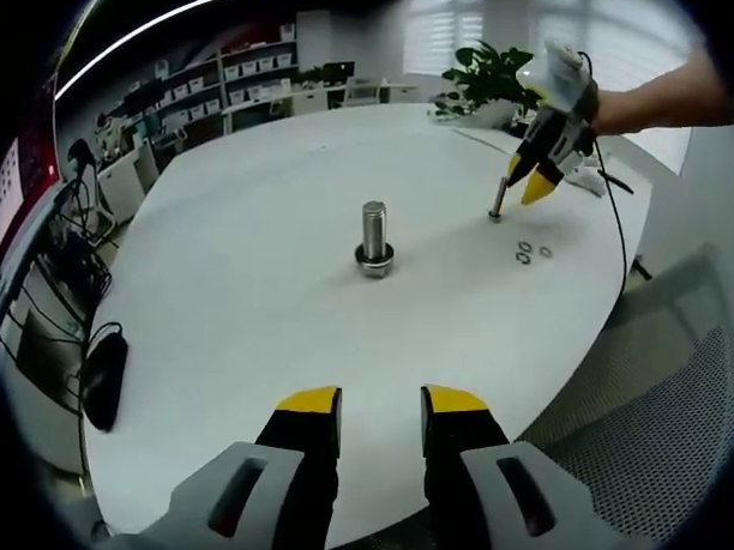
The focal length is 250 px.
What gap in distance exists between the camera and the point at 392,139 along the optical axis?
55.6 centimetres

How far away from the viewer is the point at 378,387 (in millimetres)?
165

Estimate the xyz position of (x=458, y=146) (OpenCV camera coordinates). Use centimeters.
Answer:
(21.9, -31.0, 52.8)

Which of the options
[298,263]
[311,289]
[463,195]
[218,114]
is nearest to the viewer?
[311,289]

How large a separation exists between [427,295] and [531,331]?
10.3cm

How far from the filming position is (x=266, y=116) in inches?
138.26

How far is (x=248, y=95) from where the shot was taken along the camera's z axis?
339.5 cm

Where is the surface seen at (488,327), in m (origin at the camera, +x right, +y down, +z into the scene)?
(0.102, 0.045, 0.193)

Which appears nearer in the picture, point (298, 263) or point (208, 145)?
point (298, 263)

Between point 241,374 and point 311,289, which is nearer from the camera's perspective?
point 241,374

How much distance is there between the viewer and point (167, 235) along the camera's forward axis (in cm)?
31.9

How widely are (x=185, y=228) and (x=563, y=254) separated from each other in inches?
21.70

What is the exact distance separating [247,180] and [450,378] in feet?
1.522

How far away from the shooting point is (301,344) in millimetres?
191

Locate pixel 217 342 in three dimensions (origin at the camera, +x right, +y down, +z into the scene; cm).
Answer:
(-13.3, 5.9, 19.2)

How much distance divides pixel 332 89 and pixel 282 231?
113.37 inches

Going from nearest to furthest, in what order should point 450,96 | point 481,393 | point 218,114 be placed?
point 481,393 → point 450,96 → point 218,114

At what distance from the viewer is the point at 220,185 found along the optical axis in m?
0.427

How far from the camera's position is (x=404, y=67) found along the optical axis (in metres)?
3.026

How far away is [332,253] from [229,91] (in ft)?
16.737

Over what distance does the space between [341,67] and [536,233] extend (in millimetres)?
3850

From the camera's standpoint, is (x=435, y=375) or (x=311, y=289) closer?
(x=435, y=375)

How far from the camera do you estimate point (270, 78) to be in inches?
131.29
